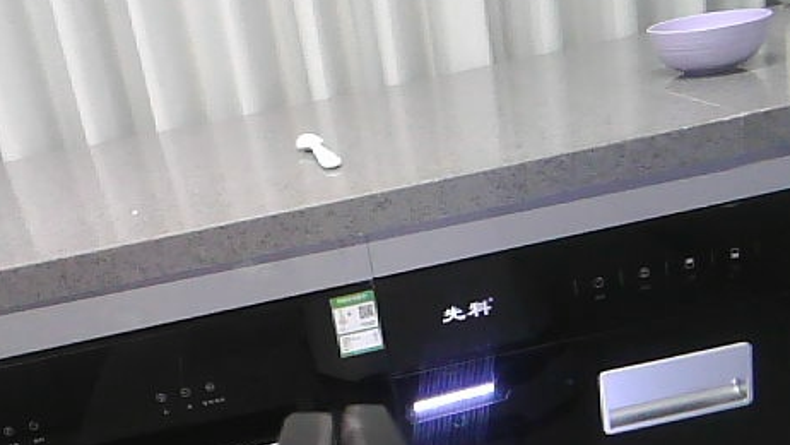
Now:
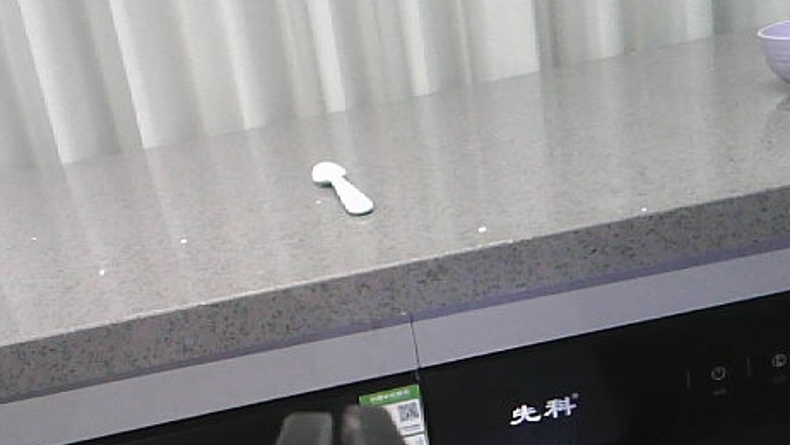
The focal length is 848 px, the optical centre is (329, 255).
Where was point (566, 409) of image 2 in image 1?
[484, 310]
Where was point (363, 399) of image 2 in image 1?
[332, 301]
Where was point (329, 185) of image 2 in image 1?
[309, 151]
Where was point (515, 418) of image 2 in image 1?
[446, 317]
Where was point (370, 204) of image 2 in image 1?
[340, 161]
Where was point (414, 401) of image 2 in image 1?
[370, 303]
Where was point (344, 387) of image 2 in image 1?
[317, 293]
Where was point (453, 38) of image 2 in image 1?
[419, 38]
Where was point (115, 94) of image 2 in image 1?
[132, 88]
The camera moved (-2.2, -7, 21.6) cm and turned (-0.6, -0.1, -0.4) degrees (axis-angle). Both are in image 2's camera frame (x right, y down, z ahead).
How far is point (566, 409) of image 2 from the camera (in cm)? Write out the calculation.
In image 1: (484, 310)
Lens distortion: small
With the camera's turn undone = (484, 310) rotated by (0.6, 0.1, 0.4) degrees = (485, 302)
Parallax in y = 302 - 409 = -107 px
Pixels from centre = 302 - 255 = 47 px
Depth = (focal length · move down - pixels from centre · move ahead) / parallax = (848 · (-7) - 47 · 21.6) / (-107) = (-5936 - 1015.2) / (-107) = -6951.2 / (-107) = 65.0 cm
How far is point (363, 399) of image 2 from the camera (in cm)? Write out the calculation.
In image 1: (332, 301)
Lens distortion: small
With the camera's turn undone = (332, 301) rotated by (0.6, 0.1, 0.4) degrees = (333, 292)
Parallax in y = 292 - 399 = -107 px
Pixels from centre = 292 - 255 = 37 px
Depth = (focal length · move down - pixels from centre · move ahead) / parallax = (848 · (-7) - 37 · 21.6) / (-107) = (-5936 - 799.2) / (-107) = -6735.2 / (-107) = 62.9 cm
